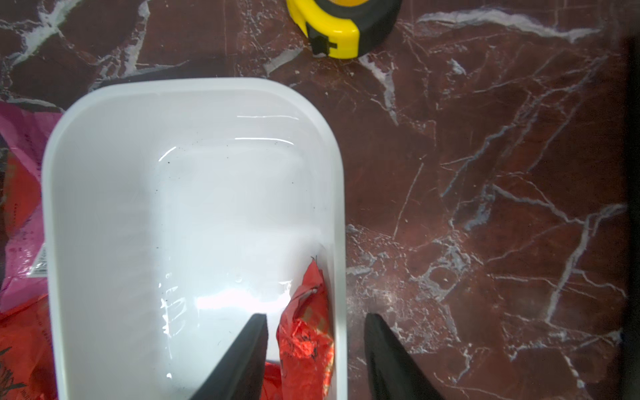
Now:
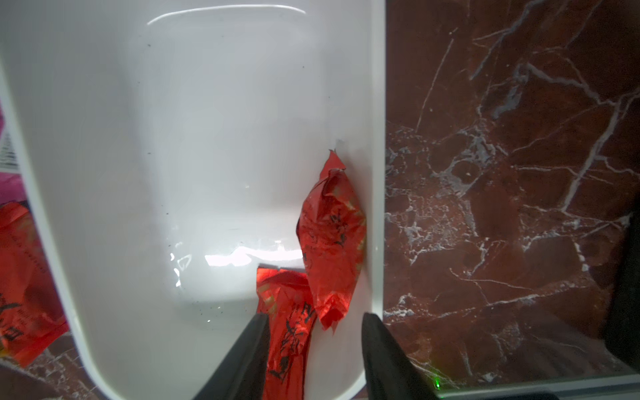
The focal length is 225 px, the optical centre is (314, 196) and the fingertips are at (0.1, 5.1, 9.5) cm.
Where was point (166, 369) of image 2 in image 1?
out of view
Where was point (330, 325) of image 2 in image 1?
out of view
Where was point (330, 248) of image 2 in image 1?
[304, 359]
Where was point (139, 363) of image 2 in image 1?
out of view
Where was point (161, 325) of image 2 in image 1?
out of view
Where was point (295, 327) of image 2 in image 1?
out of view
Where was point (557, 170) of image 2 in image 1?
[535, 281]
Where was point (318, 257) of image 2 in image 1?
[293, 367]
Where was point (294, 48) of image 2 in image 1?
[285, 170]
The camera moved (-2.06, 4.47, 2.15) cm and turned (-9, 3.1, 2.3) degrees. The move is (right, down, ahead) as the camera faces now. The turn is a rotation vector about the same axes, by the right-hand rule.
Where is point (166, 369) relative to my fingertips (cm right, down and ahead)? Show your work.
Same point in image 1: out of view, so can't triangulate
Depth ≈ 15.1 cm
Right of the camera ≈ -9.9 cm
Down from the camera ≈ 10.8 cm
Offset = (right, down, depth) - fingertips = (-9.9, 10.8, 15.1) - (0.1, 5.1, 9.5) = (-10.0, 5.7, 5.6) cm
Between the fingers? no
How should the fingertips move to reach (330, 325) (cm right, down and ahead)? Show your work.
Same point in image 1: out of view, so can't triangulate
Depth ≈ 12.7 cm
Right of the camera ≈ 0.9 cm
Down from the camera ≈ 6.8 cm
Offset = (right, down, depth) - fingertips = (0.9, 6.8, 12.7) - (0.1, 5.1, 9.5) = (0.8, 1.7, 3.2) cm
Between the fingers? no
